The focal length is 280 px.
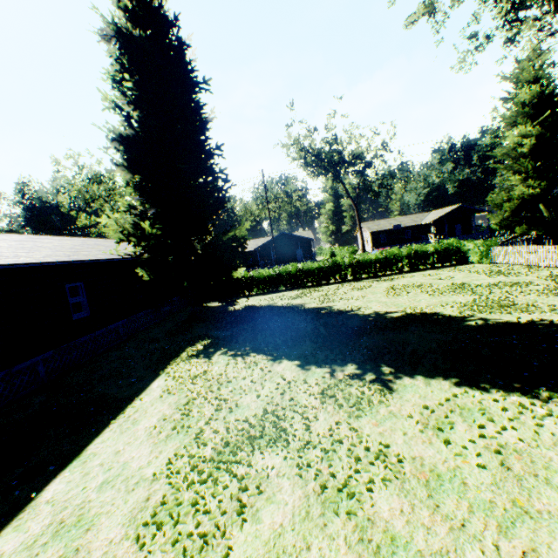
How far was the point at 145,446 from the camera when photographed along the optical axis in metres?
5.86

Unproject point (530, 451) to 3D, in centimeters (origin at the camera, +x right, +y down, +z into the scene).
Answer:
(386, 264, 428)

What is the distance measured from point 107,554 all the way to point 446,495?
461cm

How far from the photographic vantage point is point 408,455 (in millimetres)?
4559

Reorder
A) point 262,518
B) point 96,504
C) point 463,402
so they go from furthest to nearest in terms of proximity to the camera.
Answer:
1. point 463,402
2. point 96,504
3. point 262,518

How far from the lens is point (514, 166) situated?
24.1 meters

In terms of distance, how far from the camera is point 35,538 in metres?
4.12

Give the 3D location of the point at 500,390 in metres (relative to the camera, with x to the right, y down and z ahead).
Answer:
(4.68, 2.35, 5.89)

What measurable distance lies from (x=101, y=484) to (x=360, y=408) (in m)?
5.10

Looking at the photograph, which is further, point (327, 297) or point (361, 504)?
point (327, 297)

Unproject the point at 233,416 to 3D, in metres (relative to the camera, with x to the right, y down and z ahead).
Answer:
(-1.06, 3.19, 6.48)

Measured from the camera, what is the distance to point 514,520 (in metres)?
3.35

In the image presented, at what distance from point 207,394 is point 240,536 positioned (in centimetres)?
428

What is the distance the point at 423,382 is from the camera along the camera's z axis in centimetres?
665

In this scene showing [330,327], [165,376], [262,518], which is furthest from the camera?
[330,327]

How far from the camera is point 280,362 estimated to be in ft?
30.1

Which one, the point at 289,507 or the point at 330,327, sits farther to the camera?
the point at 330,327

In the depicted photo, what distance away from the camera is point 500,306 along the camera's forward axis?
11.2 m

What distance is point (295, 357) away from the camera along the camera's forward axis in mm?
9414

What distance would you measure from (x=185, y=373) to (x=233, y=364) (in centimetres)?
163

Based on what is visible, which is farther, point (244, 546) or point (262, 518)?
point (262, 518)

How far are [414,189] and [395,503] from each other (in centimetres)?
7757

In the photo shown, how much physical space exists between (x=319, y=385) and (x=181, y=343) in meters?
8.20
